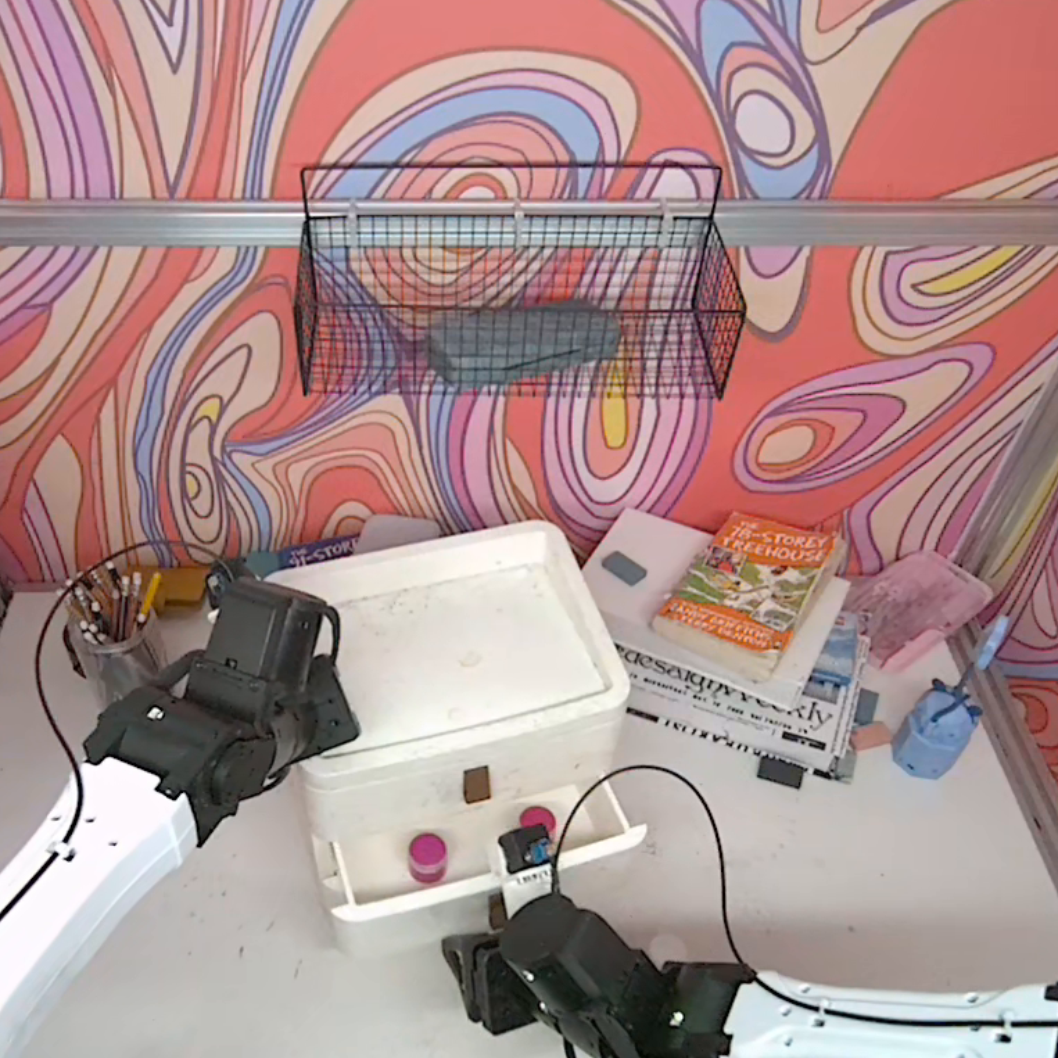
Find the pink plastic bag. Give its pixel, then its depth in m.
(902, 606), 1.193 m
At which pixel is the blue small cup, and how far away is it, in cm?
(933, 723), 100.2 cm
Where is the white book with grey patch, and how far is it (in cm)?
(632, 567), 111.3 cm
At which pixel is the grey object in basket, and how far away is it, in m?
(458, 343), 1.023 m
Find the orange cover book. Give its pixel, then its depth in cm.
(748, 591), 105.0 cm
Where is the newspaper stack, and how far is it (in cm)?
(817, 732), 104.1 cm
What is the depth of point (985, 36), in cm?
81.8
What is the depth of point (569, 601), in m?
0.875
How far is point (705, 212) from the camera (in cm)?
89.0
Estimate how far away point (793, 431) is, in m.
1.115
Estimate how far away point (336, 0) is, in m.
0.806
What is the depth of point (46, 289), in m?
0.973
